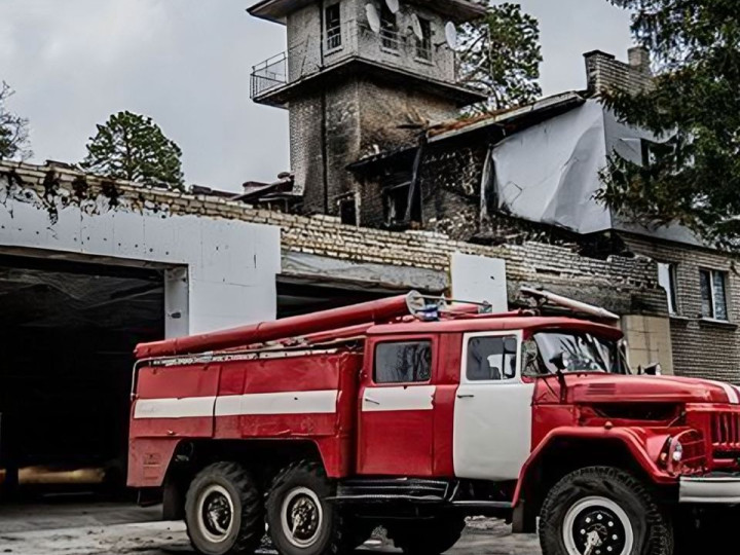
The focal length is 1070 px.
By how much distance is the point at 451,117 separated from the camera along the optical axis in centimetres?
3275

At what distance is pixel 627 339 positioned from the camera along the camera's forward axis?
70.1 feet

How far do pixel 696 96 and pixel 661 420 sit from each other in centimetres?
1064

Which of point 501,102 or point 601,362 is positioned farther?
point 501,102

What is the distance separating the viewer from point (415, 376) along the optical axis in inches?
427

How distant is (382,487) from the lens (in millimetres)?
10727

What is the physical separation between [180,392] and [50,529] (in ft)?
11.2

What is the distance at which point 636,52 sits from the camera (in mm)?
26344

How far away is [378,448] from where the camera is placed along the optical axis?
10.9m

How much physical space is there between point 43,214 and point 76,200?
0.50 meters

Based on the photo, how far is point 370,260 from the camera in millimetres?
17734

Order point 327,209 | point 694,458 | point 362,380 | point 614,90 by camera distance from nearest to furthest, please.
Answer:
point 694,458 < point 362,380 < point 614,90 < point 327,209

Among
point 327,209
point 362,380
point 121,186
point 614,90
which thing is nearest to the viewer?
point 362,380

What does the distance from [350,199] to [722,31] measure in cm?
1316

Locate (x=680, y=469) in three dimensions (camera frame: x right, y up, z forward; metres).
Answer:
(2.59, -1.60, 8.92)

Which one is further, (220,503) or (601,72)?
(601,72)

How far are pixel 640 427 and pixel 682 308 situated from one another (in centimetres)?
1476

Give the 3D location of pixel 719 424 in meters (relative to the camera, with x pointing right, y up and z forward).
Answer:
(3.08, -1.30, 9.42)

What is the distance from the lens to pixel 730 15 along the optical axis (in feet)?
62.4

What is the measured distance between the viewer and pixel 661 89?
804 inches

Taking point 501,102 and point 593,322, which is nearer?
point 593,322

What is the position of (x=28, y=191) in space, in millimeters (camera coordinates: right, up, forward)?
(-4464, 1121, 13984)

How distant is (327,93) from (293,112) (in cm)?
159
